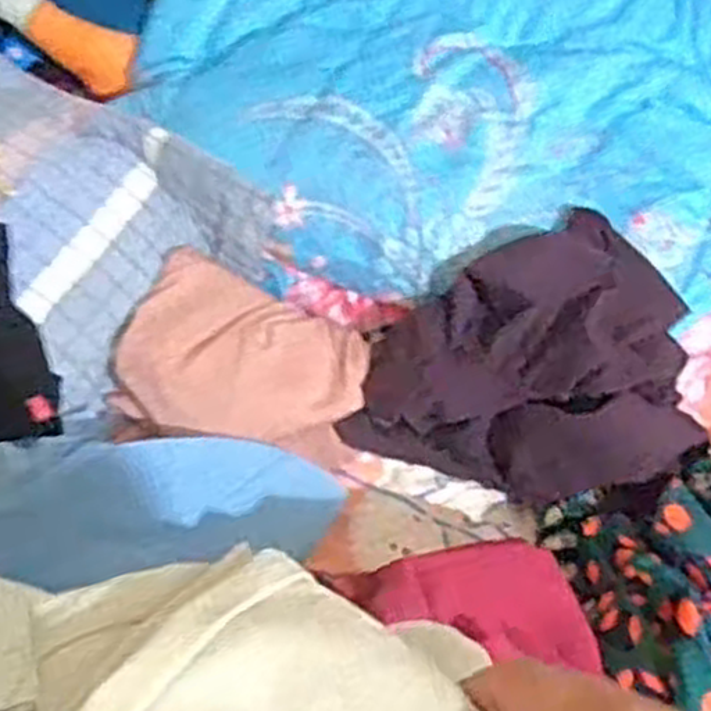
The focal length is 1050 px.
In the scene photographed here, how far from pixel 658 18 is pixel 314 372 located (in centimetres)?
47.7

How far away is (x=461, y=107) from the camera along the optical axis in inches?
37.72

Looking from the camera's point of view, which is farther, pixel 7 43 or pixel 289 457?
pixel 7 43

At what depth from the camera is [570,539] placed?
2.874ft

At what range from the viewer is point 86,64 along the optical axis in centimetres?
107.4

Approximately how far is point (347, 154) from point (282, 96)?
10.2 cm

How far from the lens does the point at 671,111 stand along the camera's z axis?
0.951 m

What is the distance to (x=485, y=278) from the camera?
90.3 cm

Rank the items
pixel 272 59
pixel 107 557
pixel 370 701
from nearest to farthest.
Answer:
1. pixel 370 701
2. pixel 107 557
3. pixel 272 59

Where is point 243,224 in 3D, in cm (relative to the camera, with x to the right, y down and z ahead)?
(-10.5, -12.4, 98.0)

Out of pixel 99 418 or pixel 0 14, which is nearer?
pixel 99 418

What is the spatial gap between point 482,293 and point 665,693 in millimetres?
349

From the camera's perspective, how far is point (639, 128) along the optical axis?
0.945 metres

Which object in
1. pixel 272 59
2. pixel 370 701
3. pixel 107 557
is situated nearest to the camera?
pixel 370 701

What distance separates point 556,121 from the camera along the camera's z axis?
952 mm

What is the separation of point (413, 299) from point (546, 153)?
183 mm

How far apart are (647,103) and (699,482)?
1.150ft

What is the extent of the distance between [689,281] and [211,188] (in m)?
0.454

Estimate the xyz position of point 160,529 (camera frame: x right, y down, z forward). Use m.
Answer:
(-0.159, 0.141, 0.888)

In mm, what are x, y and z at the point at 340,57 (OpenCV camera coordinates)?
(-15, -294, 1011)

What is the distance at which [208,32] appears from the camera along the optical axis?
1.059m

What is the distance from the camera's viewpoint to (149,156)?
1000mm
